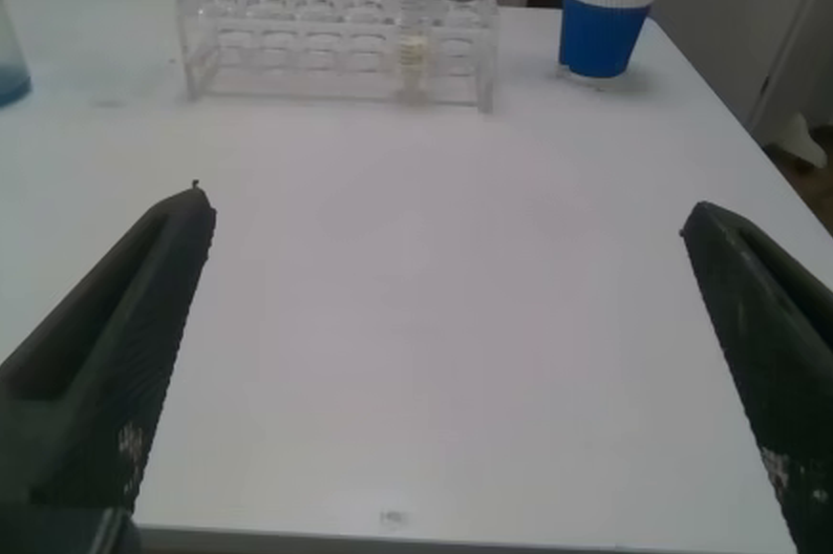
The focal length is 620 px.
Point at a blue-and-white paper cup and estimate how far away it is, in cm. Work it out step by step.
Location: (606, 0)
Edges: (565, 2), (640, 30)
Size in the image = √((640 - 565)² + (30 - 2)²) = 80 px
True size ≈ 6.5 cm
Depth = focal length × true size / size in the image = 620 × 6.5 / 80 = 50.4 cm
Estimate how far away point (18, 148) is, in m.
0.426
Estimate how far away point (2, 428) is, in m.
0.070
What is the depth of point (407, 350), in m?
0.297
